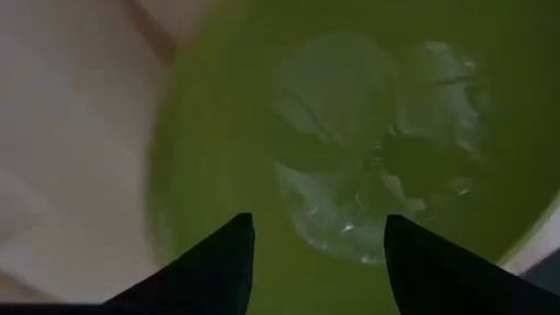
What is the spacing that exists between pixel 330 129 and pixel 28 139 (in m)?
0.147

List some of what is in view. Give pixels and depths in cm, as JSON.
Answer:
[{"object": "green bowl", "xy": [394, 106], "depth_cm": 19.9}]

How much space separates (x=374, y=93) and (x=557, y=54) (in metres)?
0.082

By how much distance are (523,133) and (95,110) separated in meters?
0.212

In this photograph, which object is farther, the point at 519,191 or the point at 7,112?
the point at 519,191

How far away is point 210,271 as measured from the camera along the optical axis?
0.068 metres

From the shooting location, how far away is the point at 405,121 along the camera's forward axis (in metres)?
0.202

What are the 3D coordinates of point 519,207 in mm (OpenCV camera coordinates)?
(126, 26, 188)

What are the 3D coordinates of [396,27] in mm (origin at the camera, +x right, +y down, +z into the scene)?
(56, -62, 174)

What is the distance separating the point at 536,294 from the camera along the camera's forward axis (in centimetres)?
6.0

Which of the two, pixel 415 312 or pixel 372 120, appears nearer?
pixel 415 312

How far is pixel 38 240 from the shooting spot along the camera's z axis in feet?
0.627

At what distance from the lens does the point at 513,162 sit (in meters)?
0.189

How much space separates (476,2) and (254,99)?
4.31 inches

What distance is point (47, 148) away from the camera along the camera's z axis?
0.170 m

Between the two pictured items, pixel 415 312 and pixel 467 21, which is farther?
pixel 467 21

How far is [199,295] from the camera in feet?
0.197

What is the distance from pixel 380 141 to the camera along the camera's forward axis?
20.7cm
